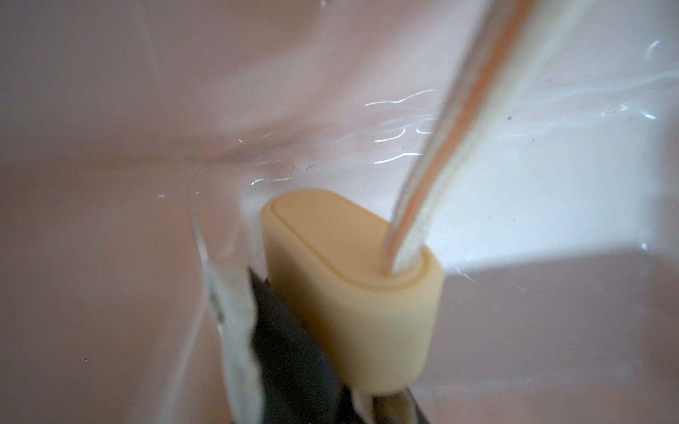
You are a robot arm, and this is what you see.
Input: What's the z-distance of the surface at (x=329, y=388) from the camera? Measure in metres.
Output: About 0.07 meters
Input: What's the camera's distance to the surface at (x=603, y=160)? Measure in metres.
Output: About 0.13 meters
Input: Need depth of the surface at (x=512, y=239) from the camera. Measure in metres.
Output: About 0.14 meters
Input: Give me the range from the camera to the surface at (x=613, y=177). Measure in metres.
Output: About 0.13 meters
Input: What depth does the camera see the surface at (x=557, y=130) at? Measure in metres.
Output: About 0.12 meters
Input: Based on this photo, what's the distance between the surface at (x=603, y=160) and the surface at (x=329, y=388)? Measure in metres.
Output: About 0.17 meters
